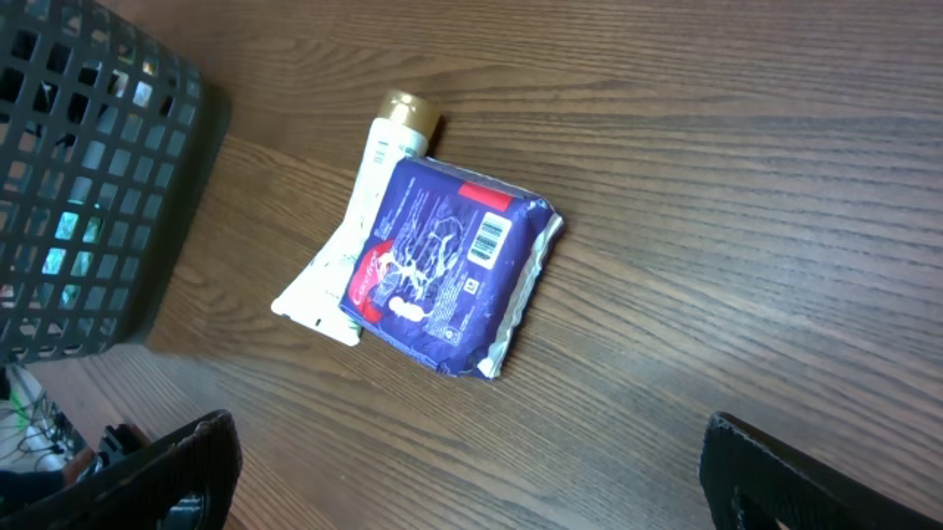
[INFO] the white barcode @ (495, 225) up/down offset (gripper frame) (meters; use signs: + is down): 0.03
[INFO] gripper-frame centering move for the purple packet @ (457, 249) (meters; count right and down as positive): -0.01, 0.05
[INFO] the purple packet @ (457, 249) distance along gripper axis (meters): 0.21
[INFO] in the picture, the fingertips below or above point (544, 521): above
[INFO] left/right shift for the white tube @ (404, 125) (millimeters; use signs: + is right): -51
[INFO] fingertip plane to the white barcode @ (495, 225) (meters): 0.21
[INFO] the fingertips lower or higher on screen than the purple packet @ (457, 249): lower
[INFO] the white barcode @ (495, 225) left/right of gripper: right
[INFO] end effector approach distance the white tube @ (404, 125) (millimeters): 311
